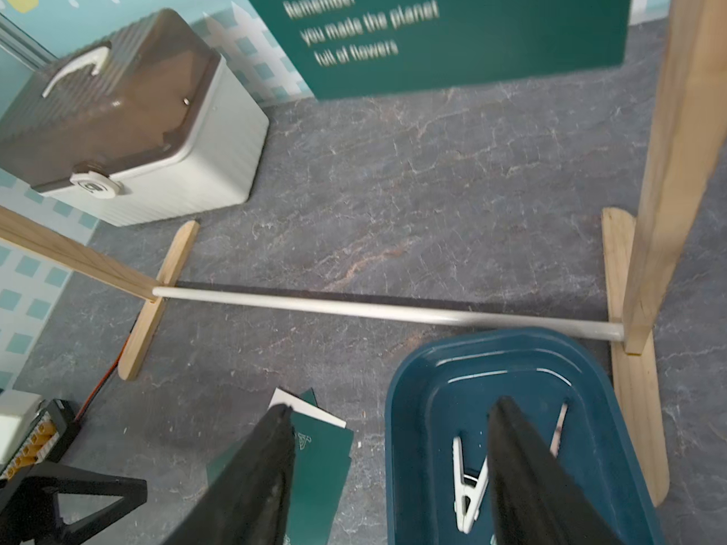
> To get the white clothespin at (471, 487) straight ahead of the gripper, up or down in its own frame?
down
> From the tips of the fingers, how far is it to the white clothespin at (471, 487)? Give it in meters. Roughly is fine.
0.26
